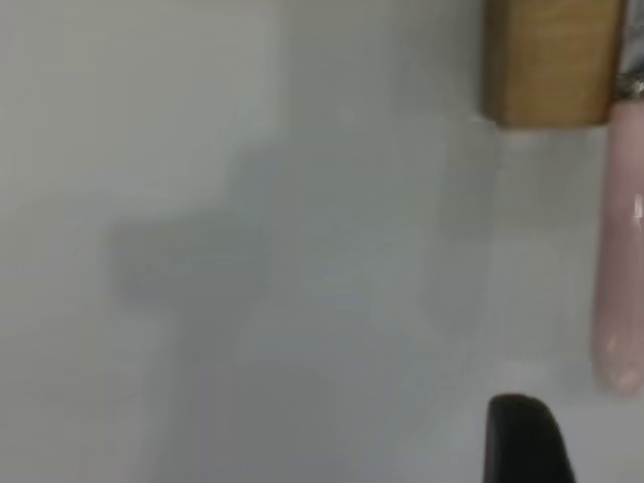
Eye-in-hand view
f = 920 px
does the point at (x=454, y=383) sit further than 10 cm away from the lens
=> Yes
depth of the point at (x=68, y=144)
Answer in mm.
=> 236 mm, roughly.
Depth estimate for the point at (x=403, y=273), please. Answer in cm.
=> About 24.4 cm from the camera.
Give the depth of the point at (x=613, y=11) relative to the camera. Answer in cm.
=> The depth is 20.0 cm.
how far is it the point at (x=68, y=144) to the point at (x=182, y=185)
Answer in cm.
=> They're about 3.0 cm apart.
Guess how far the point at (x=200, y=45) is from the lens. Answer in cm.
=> Maybe 23.1 cm.
